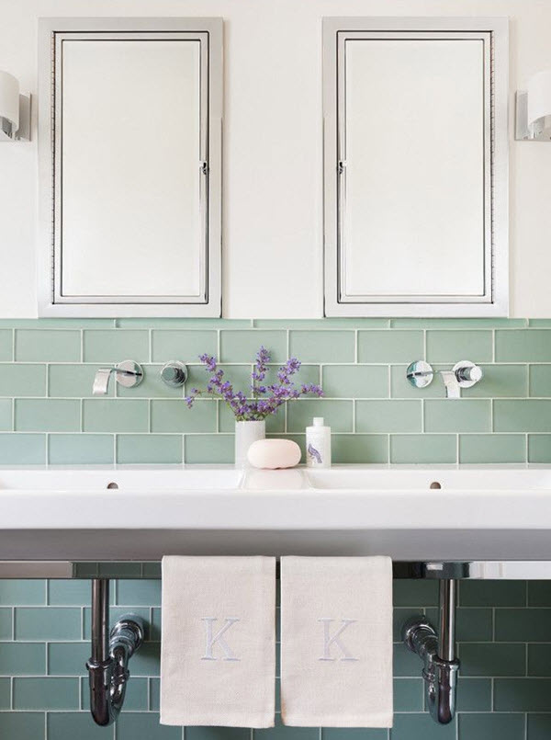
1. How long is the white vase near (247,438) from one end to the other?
~0.11 meters.
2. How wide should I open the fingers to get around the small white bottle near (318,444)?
~0.05 meters.
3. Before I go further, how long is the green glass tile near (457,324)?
~0.32 meters.
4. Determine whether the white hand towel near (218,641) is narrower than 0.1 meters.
Nope.
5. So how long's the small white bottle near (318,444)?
~0.11 meters.
